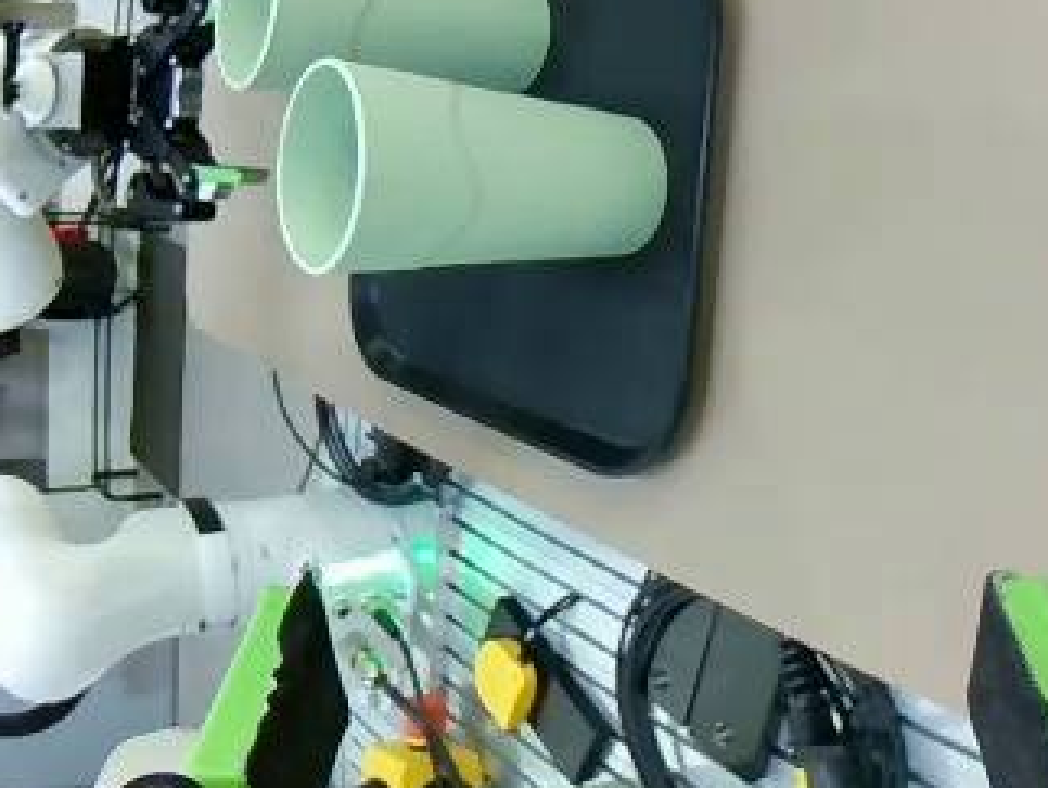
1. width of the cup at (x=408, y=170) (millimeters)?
71mm
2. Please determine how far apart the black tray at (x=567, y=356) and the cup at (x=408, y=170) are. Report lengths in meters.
0.183m
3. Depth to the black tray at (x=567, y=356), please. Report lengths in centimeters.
59.8cm
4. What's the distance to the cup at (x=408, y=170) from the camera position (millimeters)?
442mm
